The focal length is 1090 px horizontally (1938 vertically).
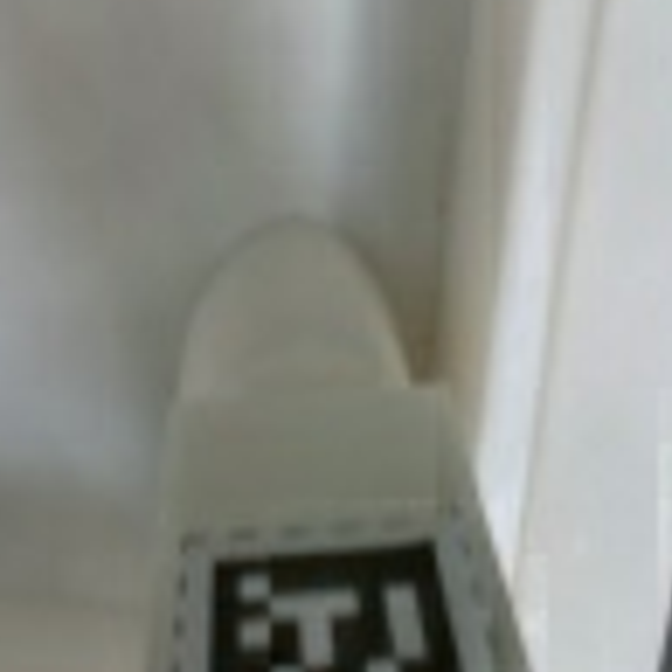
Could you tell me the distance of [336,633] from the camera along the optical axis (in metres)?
0.091

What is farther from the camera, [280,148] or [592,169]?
[280,148]

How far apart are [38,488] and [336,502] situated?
2.51 inches

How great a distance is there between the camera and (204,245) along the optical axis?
5.89 inches

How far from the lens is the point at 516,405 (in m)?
0.131

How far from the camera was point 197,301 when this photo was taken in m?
0.151

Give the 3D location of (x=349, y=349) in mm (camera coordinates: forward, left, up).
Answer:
(134, -2, -1)

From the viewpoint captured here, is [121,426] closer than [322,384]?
No

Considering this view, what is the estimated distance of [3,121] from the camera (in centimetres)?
14.2

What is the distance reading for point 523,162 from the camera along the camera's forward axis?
0.126 meters

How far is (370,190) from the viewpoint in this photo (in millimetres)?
152

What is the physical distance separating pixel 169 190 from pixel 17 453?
3.0cm

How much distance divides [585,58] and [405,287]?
0.125 ft

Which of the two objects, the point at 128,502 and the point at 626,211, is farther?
the point at 128,502

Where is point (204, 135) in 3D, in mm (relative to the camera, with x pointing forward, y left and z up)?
(147, 18, 15)

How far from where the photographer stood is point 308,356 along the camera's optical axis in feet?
0.430

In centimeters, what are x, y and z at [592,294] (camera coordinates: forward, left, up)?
(12.9, -3.0, 0.3)

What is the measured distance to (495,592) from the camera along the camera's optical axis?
0.308 ft

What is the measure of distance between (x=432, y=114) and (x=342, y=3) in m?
0.015
